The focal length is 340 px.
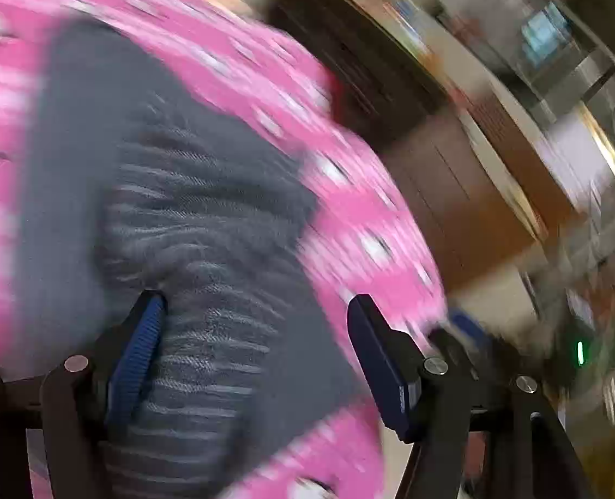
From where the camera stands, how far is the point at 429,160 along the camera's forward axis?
69.3cm

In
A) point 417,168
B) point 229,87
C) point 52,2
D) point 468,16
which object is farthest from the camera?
point 468,16

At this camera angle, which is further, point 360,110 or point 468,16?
point 468,16

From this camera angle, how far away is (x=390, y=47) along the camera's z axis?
0.841 m

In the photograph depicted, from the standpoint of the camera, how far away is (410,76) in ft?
2.681

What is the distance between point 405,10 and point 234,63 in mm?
1172

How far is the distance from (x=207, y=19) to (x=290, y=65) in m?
0.219

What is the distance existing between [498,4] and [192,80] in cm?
263.7

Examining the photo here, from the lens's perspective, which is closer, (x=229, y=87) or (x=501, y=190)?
(x=229, y=87)

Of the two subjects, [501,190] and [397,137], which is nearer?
[501,190]

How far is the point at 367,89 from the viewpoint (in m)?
0.895

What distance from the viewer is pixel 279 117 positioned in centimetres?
45.8

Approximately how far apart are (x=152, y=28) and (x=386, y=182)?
1.467 feet

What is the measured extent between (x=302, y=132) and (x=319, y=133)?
1.79 inches

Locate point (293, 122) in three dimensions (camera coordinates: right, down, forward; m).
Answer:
(-0.018, -0.193, 0.485)

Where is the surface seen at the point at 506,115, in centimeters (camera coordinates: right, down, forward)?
(44.7, -27.2, 59.6)

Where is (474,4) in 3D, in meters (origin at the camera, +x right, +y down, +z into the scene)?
(1.279, -1.652, 1.684)

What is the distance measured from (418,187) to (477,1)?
210.2cm

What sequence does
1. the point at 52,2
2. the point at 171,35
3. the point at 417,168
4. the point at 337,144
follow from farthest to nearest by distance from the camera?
the point at 417,168
the point at 337,144
the point at 171,35
the point at 52,2

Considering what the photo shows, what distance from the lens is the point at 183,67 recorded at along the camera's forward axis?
0.311 metres

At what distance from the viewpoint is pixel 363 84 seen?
2.955ft

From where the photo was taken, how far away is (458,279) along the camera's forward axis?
0.675m

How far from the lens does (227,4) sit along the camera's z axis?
61.6 centimetres
